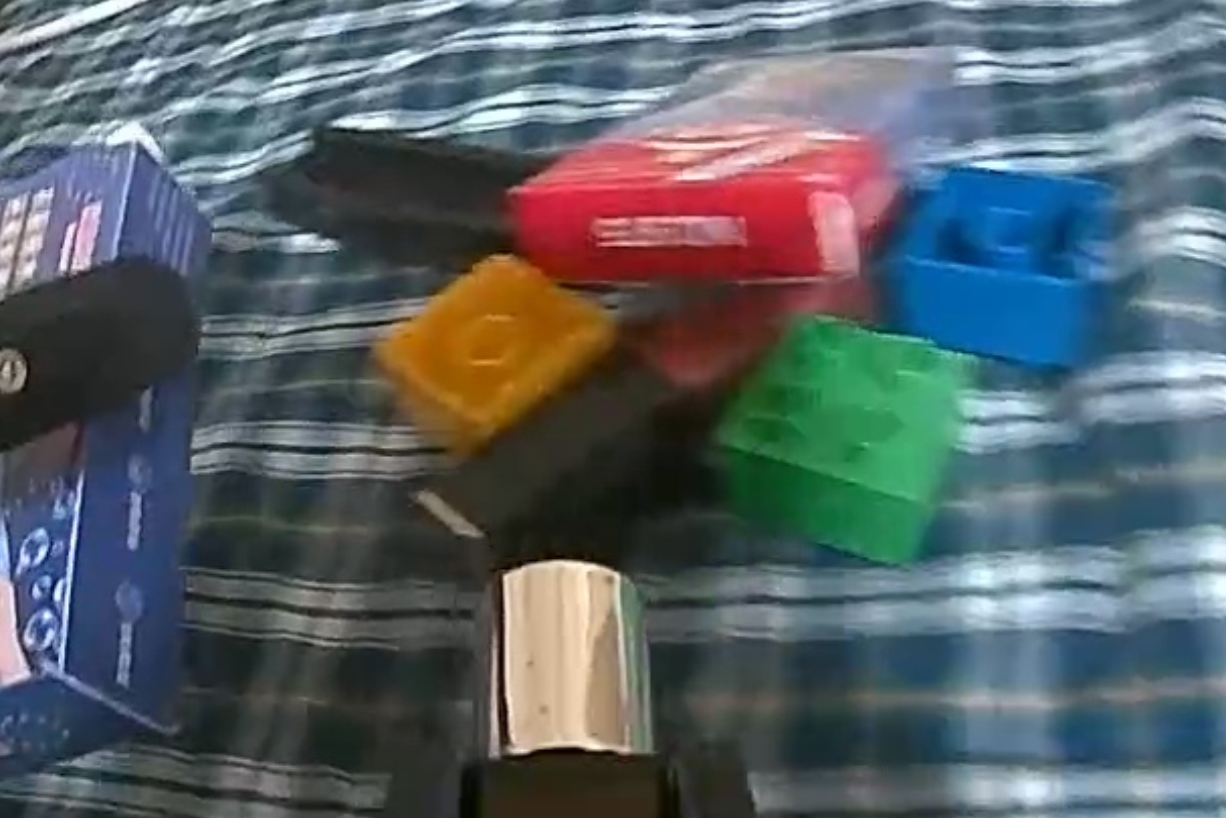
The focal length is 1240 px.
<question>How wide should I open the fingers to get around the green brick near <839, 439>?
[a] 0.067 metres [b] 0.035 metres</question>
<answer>[b]</answer>
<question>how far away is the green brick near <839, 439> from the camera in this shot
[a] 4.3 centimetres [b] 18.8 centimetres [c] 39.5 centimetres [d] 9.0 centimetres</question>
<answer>[b]</answer>
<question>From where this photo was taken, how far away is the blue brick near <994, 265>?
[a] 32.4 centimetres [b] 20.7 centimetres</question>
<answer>[b]</answer>
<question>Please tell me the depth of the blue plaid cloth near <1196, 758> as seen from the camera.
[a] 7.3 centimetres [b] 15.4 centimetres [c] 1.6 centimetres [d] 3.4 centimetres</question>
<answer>[b]</answer>
